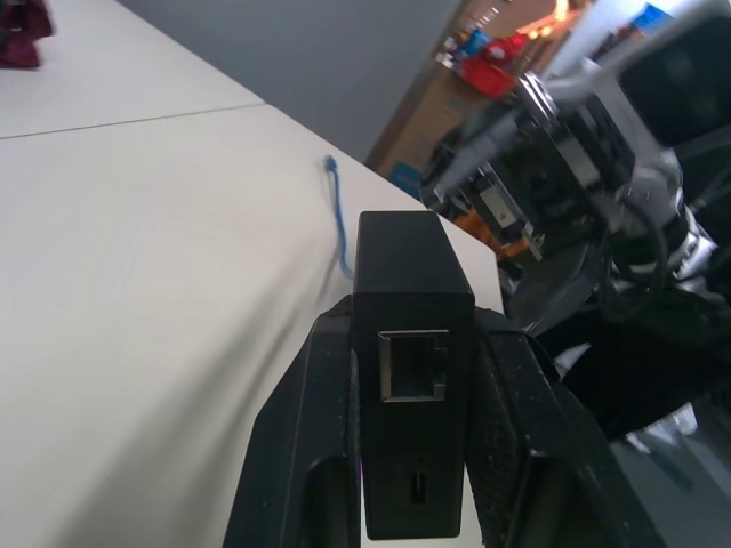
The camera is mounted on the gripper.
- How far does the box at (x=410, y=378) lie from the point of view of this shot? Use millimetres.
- 78 mm.
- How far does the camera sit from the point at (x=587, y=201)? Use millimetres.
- 175 mm.
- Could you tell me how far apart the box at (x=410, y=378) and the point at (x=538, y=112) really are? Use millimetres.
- 132 mm.
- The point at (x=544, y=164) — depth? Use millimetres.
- 174 mm.
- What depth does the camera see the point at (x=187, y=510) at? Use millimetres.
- 165 mm.
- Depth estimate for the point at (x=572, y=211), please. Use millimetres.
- 176 mm.
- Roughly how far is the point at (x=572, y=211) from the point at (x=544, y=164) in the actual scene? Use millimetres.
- 22 mm.
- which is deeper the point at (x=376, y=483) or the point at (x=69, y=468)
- The point at (x=69, y=468).
